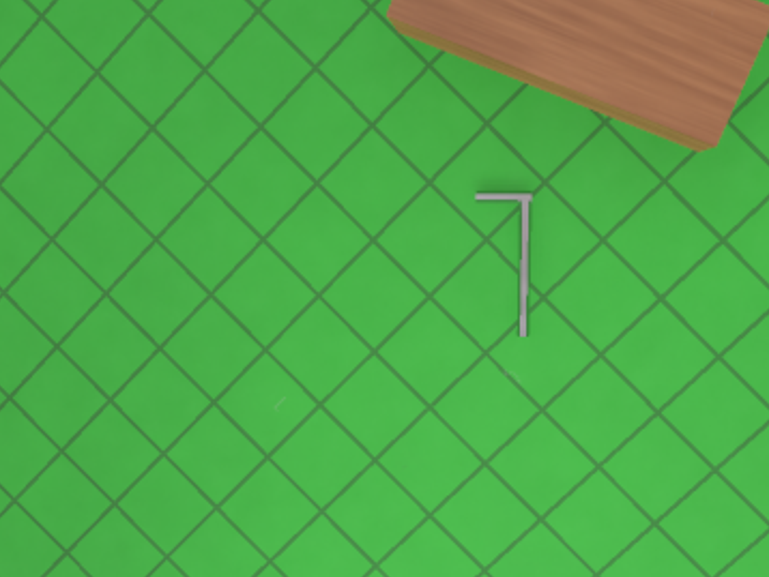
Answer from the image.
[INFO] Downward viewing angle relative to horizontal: 80°
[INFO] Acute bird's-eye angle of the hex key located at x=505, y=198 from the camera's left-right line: 90°
